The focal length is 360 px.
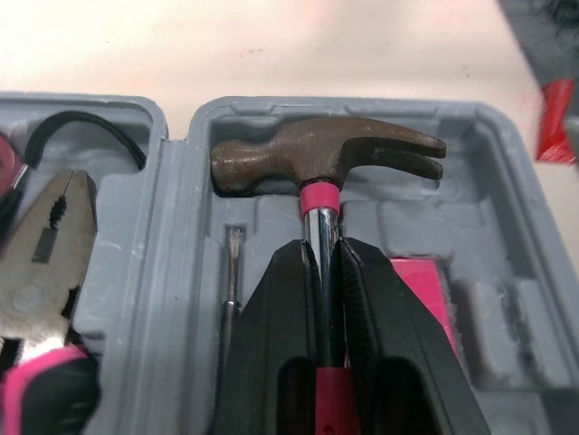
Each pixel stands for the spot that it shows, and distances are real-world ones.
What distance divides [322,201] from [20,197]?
102 millimetres

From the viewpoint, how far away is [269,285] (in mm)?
78

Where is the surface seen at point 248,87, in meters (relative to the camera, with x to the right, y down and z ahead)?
(-0.020, -0.059, 0.162)

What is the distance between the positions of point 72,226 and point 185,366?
5.8 cm

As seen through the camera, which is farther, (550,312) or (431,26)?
(431,26)

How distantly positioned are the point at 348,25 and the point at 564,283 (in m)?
0.153

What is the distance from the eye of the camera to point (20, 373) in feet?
0.289

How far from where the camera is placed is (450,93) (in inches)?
6.41

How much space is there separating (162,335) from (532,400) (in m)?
0.104

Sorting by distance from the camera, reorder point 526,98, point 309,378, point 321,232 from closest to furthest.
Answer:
1. point 309,378
2. point 321,232
3. point 526,98

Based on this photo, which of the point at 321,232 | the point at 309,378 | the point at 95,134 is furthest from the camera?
the point at 95,134

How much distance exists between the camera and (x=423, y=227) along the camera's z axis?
4.51 inches

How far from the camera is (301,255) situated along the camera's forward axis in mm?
91

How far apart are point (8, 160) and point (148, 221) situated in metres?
0.059

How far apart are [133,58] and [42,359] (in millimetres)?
140

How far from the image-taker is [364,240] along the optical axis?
0.112m

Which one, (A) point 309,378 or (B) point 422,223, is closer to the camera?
(A) point 309,378

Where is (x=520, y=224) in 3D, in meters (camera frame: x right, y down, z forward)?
(0.076, 0.002, 0.117)

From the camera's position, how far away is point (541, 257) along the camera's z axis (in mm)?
110

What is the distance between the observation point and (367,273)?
78 millimetres

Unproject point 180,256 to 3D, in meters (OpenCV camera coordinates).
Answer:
(-0.033, 0.012, 0.106)

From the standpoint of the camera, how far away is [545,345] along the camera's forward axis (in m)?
0.100

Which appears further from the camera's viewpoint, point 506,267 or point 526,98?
point 526,98
